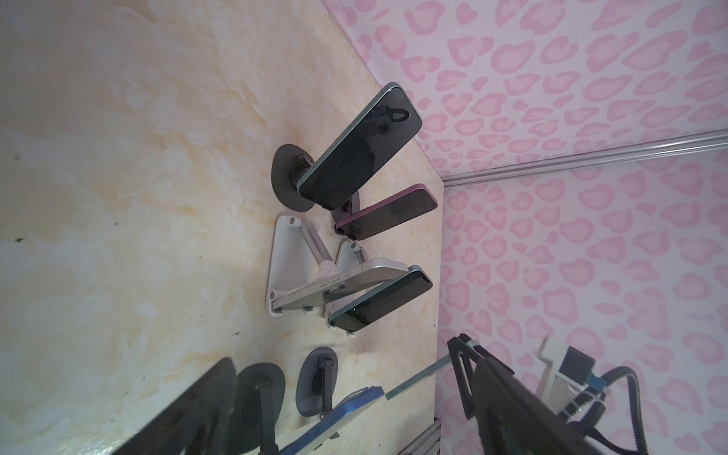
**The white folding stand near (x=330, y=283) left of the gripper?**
Yes.

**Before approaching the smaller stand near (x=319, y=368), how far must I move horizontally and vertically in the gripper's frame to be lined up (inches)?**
2 in left / 10 in down.

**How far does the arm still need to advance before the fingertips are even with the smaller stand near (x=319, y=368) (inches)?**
About 7 in.

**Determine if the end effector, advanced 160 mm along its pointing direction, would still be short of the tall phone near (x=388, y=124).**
Yes.

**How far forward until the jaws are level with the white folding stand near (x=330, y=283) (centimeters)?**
About 13 cm.

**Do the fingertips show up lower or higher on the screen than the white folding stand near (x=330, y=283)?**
Lower.

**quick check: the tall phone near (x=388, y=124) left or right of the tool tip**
Right.

